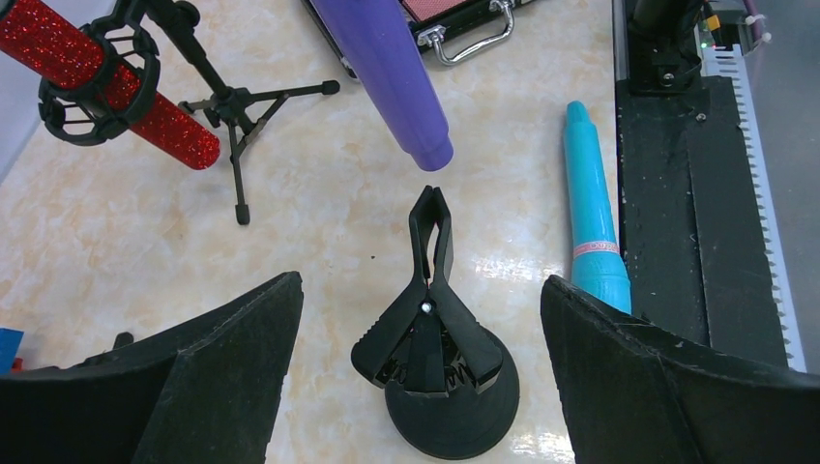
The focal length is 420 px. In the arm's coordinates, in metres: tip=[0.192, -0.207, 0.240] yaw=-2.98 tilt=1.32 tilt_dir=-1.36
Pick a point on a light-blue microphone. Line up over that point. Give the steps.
Light-blue microphone: pixel (599, 270)
Spot straight below the gripper: (416, 286)
Offset right in the image ≈ 0.116 m
Offset up in the image ≈ 0.072 m
Image right, in the arm's axes = (cos(yaw), sin(yaw)) = (cos(-2.98), sin(-2.98)) = (-0.987, -0.161)
Image up, in the arm's axes = (-sin(yaw), cos(yaw)) = (0.161, -0.987)
Move = offset right × image right + offset up × image up = 0.116 × (-0.987, -0.161) + 0.072 × (0.161, -0.987) = (-0.103, -0.090) m
New position = tip + move = (0.192, -0.207) + (-0.103, -0.090) = (0.089, -0.297) m
Distance to move = √((-0.103)² + (-0.090)²) = 0.137 m
Lined up already (within 0.02 m)? 0.137 ≥ 0.02, so no
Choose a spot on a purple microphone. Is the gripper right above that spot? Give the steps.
Purple microphone: pixel (366, 23)
Spot straight below the gripper: (416, 286)
Offset right in the image ≈ -0.017 m
Offset up in the image ≈ 0.105 m
Image right, in the arm's axes = (cos(yaw), sin(yaw)) = (cos(-2.98), sin(-2.98)) = (-0.987, -0.161)
Image up, in the arm's axes = (-sin(yaw), cos(yaw)) = (0.161, -0.987)
Move = offset right × image right + offset up × image up = -0.017 × (-0.987, -0.161) + 0.105 × (0.161, -0.987) = (0.034, -0.101) m
New position = tip + move = (0.192, -0.207) + (0.034, -0.101) = (0.226, -0.308) m
Distance to move = √(0.034² + (-0.101)²) = 0.107 m
Lined up (within 0.02 m)? 0.107 ≥ 0.02, so no
